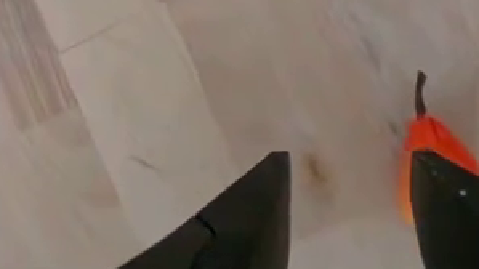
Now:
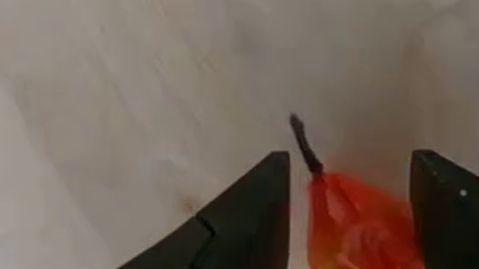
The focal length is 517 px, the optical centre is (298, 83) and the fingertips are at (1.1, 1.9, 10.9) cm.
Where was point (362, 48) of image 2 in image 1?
[449, 68]
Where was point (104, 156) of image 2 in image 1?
[257, 121]
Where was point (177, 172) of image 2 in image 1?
[308, 139]
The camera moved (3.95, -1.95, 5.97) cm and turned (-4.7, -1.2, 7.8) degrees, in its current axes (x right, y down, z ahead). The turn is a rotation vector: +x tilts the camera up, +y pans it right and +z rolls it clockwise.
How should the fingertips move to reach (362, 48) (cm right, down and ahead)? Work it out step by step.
Match in image 1: (449, 68)
Lens distortion: small
Corrected for the turn = (449, 68) rotated by (4.7, 1.2, -7.8) degrees = (456, 4)
Disparity in x = 456 - 362 = 94 px
Pixels from centre = 456 - 298 = 158 px
Depth = (focal length * move right - pixels from centre * move ahead) / disparity = (517 * 3.95 - 158 * 5.97) / 94 = (2042.15 - 943.26) / 94 = 1098.89 / 94 = 11.7 cm
Right of the camera = (x - centre x) * depth / focal length = (362 - 298) * 11.7 / 517 = 1.4 cm
Down from the camera = (y - centre y) * depth / focal length = (48 - 83) * 11.7 / 517 = -0.8 cm
Offset = (right, down, depth) - fingertips = (1.4, -0.8, 11.7) - (1.1, 1.9, 10.9) = (0.3, -2.7, 0.8) cm
If I closed now, would that point be between the fingertips? no
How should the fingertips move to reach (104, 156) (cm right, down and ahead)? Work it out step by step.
Match in image 1: (257, 121)
Lens distortion: small
Corrected for the turn = (257, 121) rotated by (4.7, 1.2, -7.8) degrees = (271, 83)
Disparity in x = 271 - 104 = 167 px
Pixels from centre = 271 - 298 = -27 px
Depth = (focal length * move right - pixels from centre * move ahead) / disparity = (517 * 3.95 - (-27) * 5.97) / 167 = (2042.15 - (-161.19)) / 167 = 2203.34 / 167 = 13.2 cm
Right of the camera = (x - centre x) * depth / focal length = (104 - 298) * 13.2 / 517 = -5.0 cm
Down from the camera = (y - centre y) * depth / focal length = (156 - 83) * 13.2 / 517 = 1.9 cm
Offset = (right, down, depth) - fingertips = (-5.0, 1.9, 13.2) - (1.1, 1.9, 10.9) = (-6.1, 0.0, 2.3) cm
If I closed now, would that point be between the fingertips? no
